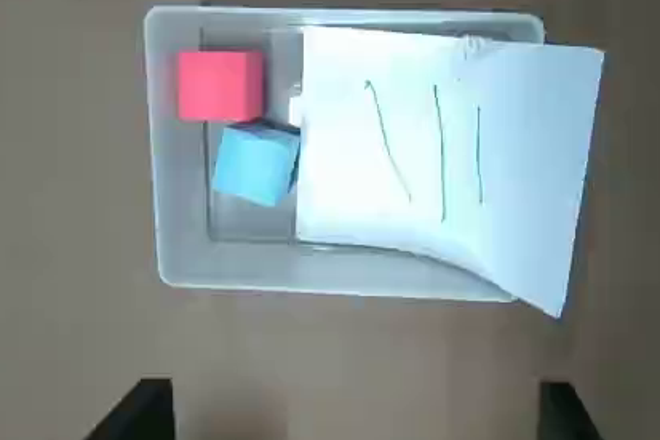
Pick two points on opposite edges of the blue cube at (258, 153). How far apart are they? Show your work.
Physical span ≈ 7.9 cm
Opposite edges: (249, 202), (264, 122)
Apparent span = √((264 - 249)² + (202 - 122)²) = 81 px
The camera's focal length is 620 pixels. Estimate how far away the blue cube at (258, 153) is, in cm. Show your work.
Depth = focal length × physical span / apparent span = 620 × 7.9 / 81 = 60.5 cm
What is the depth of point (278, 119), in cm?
61.3
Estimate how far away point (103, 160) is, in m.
0.633
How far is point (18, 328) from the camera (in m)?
0.682
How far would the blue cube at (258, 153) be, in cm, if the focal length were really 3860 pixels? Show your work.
Depth = focal length × physical span / apparent span = 3860 × 7.9 / 81 = 376.5 cm
